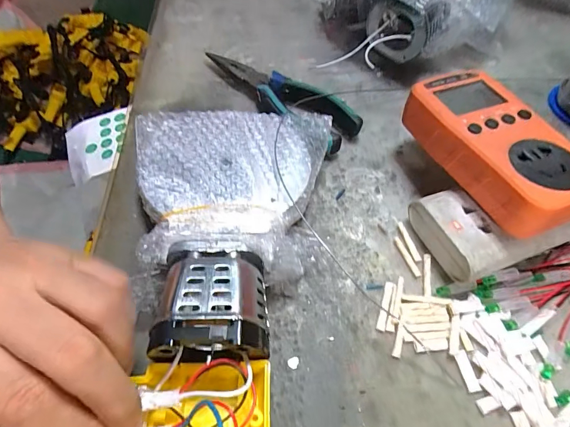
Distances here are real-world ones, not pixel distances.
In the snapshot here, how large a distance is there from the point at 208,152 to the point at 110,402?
16.9cm

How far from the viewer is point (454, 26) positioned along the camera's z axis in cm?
34.8

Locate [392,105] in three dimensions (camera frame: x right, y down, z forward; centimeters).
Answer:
(9.8, -9.9, 33.5)

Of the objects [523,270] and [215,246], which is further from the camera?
[523,270]

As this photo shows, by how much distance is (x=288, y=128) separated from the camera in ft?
0.90

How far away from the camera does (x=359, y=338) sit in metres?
0.22

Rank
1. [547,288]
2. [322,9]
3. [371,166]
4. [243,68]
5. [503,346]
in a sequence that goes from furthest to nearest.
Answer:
[322,9] > [243,68] > [371,166] > [547,288] > [503,346]

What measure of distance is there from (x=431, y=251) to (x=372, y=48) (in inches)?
8.01

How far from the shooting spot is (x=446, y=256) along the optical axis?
0.779 feet

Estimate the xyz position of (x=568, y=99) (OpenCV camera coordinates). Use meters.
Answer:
(0.266, -0.107, 0.344)

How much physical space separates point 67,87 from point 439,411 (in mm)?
1410

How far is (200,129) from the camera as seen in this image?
276 mm

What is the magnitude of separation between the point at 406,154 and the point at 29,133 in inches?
53.42

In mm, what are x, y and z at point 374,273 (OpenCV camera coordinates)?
(59, 40, 242)

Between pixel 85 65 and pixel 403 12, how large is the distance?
4.053ft

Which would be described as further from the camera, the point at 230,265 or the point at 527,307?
the point at 527,307

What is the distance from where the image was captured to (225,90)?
337 millimetres

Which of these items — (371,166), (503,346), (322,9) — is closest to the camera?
(503,346)

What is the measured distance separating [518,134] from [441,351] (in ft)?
0.47

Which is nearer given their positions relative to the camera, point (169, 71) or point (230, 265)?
point (230, 265)

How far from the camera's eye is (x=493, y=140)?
0.750ft

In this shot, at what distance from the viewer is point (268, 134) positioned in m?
0.28

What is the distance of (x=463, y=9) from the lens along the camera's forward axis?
1.133 ft
